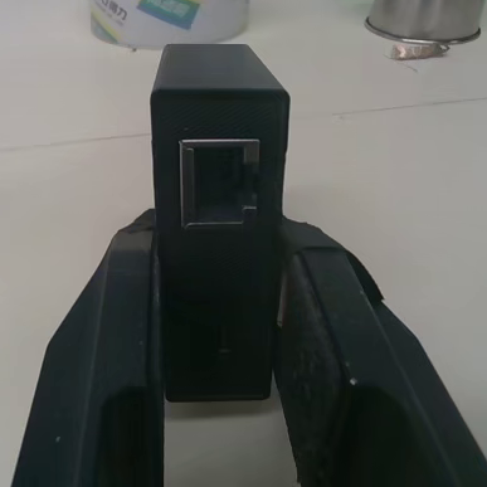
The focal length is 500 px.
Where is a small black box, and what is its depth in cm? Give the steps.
Position in the image: (219, 106)
Endpoints: (156, 223), (279, 223)
Span in pixels = 279 - 156 = 123 px
Actual span ≈ 2.0 cm
Depth = focal length · actual span / span in pixels = 500 · 2.0 / 123 = 8.1 cm
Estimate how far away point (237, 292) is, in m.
0.083
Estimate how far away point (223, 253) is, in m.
0.081
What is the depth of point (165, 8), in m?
0.257
